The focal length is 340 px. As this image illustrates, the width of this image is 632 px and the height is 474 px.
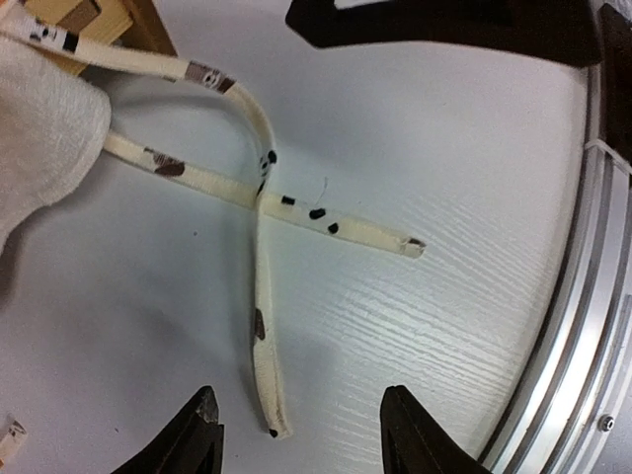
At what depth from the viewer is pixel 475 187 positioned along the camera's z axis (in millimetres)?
170

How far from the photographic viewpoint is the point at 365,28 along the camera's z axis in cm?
7.1

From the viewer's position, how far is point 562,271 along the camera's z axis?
0.161 m

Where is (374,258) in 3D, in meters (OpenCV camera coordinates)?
(0.033, 0.013, 0.162)

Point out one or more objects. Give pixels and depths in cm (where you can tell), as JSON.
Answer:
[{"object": "cream animal-print fabric tie", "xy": [259, 296]}, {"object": "white table", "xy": [444, 148], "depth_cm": 17.4}]

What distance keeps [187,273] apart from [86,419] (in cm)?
11.0

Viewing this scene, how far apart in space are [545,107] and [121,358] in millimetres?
306

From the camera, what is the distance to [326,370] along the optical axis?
152 millimetres

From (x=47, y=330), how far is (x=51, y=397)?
4.2 cm

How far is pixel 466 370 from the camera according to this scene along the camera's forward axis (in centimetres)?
15.1

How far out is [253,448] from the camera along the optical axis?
14.3 cm

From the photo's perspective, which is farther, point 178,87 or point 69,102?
point 178,87

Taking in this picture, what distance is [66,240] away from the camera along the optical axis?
161 mm

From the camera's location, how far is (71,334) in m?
0.151

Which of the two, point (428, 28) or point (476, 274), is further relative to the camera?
point (476, 274)

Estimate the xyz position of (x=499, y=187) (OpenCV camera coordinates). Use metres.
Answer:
(0.110, -0.025, 0.170)

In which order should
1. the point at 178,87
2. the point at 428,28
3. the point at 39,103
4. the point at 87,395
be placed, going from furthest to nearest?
the point at 178,87
the point at 87,395
the point at 39,103
the point at 428,28

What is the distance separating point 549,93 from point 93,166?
1.011 feet
